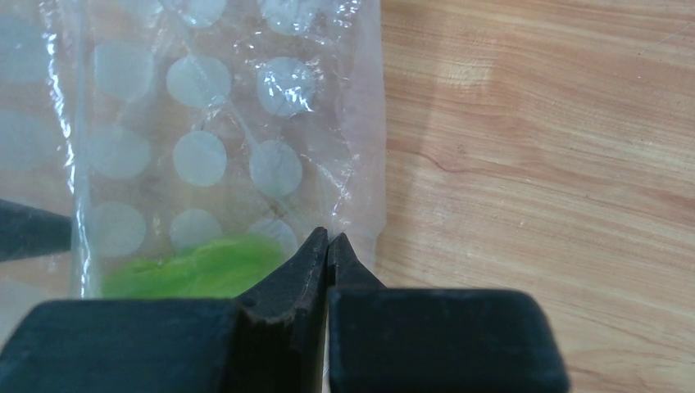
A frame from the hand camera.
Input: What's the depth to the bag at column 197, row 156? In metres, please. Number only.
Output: 0.181
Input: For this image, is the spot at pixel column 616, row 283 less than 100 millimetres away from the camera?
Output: No
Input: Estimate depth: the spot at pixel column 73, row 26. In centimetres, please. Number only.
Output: 18.3
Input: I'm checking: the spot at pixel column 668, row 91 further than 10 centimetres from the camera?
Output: Yes
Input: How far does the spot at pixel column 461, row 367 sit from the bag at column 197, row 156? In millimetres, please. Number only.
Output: 177
